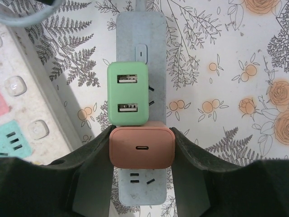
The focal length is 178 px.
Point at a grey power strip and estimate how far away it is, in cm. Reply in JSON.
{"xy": [140, 36], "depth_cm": 15.2}
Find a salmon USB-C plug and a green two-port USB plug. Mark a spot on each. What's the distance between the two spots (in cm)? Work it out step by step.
Salmon USB-C plug: pixel (142, 147), depth ≈ 11.3 cm
Green two-port USB plug: pixel (128, 99), depth ≈ 11.0 cm
Offset across the image ≈ 3.1 cm
Depth offset = 11.3 − 11.0 = 0.3 cm
Straight-line distance = √(offset across the image² + depth offset²) = √(3.1² + 0.3²) = 3.1 cm
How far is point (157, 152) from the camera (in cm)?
11.3
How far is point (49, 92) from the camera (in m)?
0.165
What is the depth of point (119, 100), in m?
0.110
